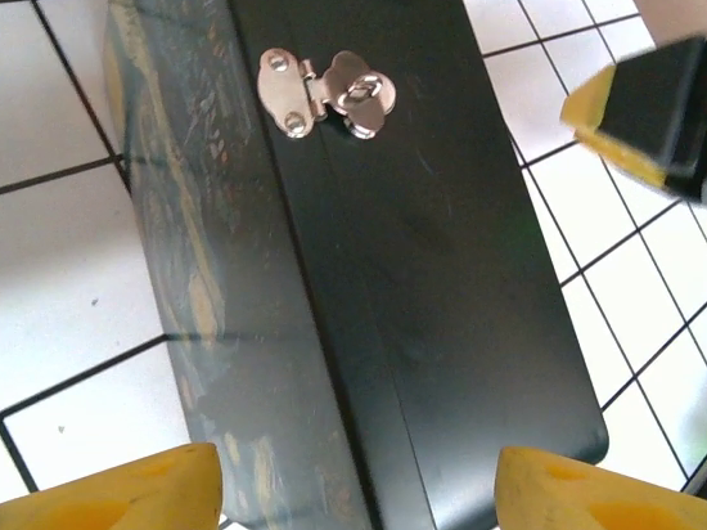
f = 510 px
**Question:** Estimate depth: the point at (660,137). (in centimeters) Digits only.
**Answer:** 23.9

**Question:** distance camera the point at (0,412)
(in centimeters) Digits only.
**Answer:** 22.5

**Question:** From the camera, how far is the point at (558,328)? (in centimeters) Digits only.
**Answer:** 14.4

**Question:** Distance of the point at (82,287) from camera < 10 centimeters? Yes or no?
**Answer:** no

